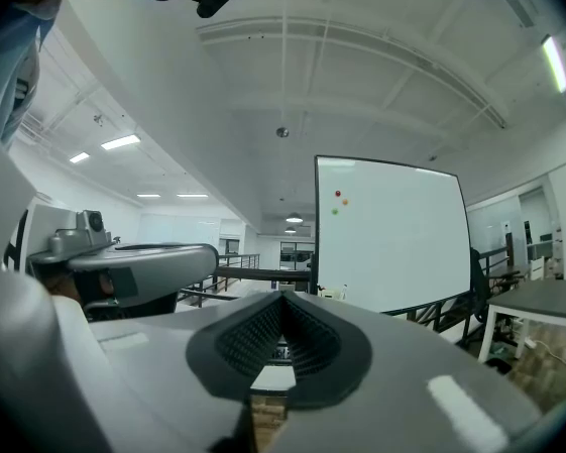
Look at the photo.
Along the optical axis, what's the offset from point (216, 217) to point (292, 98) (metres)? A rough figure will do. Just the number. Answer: -2.8
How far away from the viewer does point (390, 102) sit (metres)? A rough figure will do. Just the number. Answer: 1.7
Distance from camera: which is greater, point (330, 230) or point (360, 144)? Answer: point (360, 144)
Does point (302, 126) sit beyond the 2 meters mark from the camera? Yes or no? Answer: Yes
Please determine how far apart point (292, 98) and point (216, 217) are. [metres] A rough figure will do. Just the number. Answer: 4.1
